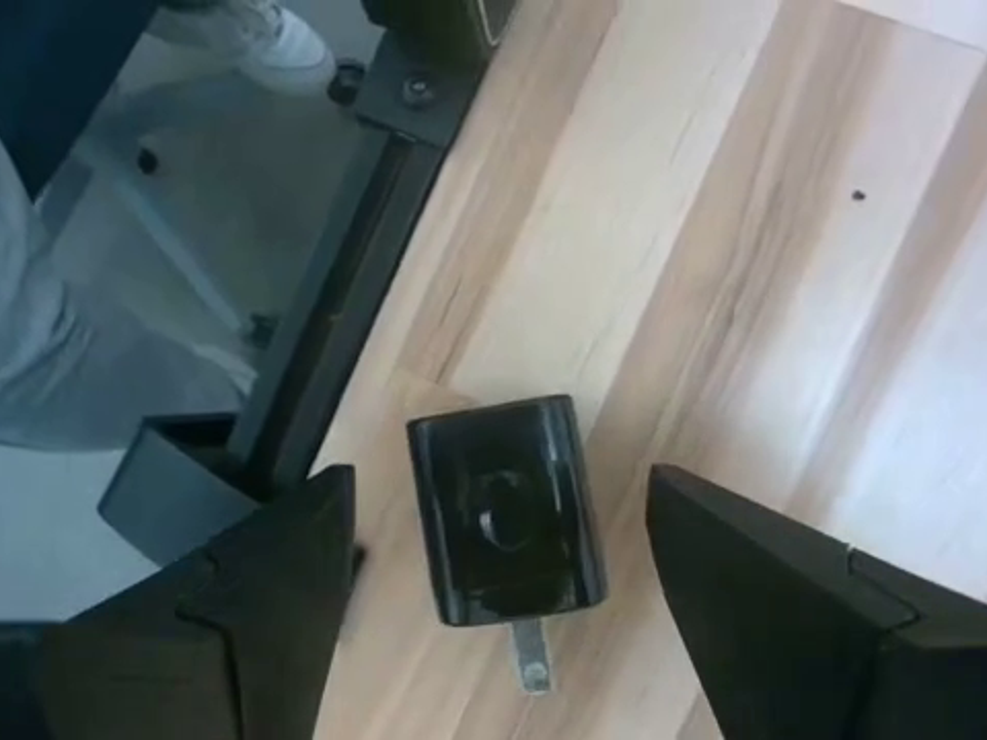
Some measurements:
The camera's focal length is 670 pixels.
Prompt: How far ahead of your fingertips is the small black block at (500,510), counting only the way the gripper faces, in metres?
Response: 0.005 metres

